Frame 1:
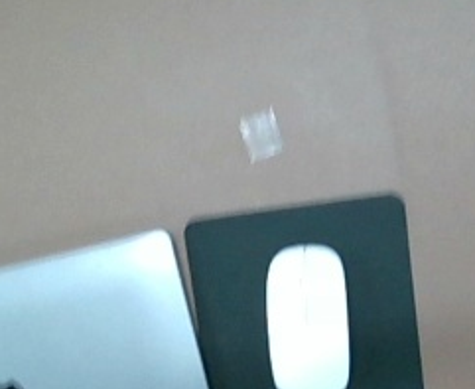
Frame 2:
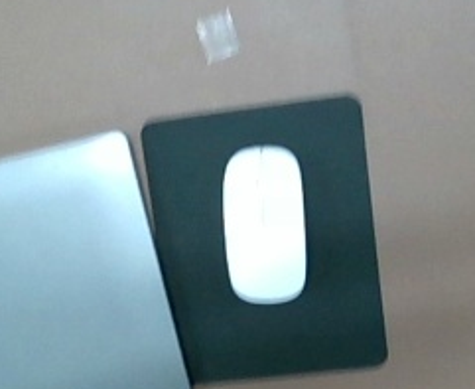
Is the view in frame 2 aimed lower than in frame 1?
yes
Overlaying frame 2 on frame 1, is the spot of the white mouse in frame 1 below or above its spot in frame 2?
below
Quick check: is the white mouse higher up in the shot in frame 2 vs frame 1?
yes
